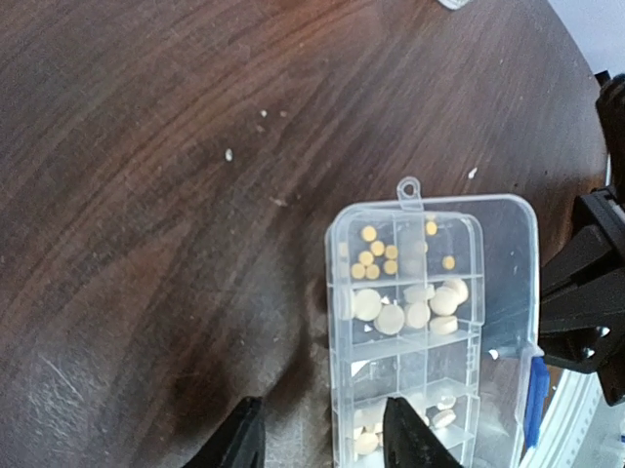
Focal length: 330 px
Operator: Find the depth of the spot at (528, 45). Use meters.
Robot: 0.217 meters.
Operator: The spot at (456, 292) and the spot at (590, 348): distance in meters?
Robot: 0.084 meters.
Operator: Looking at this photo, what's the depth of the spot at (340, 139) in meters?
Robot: 0.129 meters.
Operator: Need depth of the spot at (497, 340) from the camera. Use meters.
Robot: 0.110 meters.
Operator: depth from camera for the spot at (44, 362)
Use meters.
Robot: 0.078 meters.
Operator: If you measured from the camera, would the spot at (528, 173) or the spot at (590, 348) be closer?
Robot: The spot at (590, 348).
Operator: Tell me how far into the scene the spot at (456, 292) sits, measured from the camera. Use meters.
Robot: 0.116 meters.
